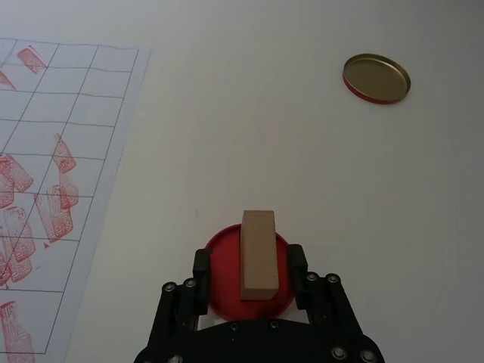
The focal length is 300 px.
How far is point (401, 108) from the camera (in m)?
0.276
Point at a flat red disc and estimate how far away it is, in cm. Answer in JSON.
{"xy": [219, 280], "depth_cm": 17.9}
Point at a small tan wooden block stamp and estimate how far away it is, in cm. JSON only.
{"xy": [259, 254], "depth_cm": 16.4}
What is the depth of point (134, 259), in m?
0.198
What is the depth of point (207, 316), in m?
0.175
